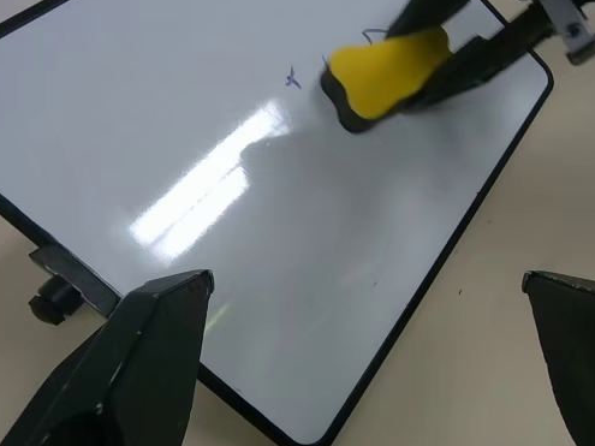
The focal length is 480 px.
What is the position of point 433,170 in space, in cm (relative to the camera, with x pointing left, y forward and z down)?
(-6.9, 23.9, -2.7)

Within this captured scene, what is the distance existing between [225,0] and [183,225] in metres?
0.110

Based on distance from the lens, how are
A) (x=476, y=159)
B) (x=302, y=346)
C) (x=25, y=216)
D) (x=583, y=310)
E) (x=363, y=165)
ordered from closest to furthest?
(x=583, y=310) → (x=25, y=216) → (x=302, y=346) → (x=363, y=165) → (x=476, y=159)

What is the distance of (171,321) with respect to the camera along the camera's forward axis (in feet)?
0.264

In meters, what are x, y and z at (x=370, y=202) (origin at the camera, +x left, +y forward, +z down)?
(-0.034, 0.220, -0.009)

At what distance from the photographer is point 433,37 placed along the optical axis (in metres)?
0.231

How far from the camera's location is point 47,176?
0.567 feet

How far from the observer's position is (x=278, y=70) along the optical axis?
0.731 ft

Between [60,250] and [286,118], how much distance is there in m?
0.107

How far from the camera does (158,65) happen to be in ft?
0.661

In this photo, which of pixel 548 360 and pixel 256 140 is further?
pixel 256 140

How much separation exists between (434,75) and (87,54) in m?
0.145

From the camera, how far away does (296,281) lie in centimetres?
19.5

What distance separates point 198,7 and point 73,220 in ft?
0.362

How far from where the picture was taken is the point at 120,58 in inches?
7.72

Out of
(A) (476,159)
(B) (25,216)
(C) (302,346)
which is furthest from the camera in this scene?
(A) (476,159)

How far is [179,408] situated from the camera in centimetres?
8.3

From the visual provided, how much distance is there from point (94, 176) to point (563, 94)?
282 millimetres

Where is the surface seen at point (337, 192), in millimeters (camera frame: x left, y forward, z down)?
(-18, 215, -13)

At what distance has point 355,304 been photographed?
20.1 centimetres

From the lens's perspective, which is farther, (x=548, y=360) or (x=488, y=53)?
(x=488, y=53)

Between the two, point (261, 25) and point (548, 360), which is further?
point (261, 25)

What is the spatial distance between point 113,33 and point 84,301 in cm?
10.8
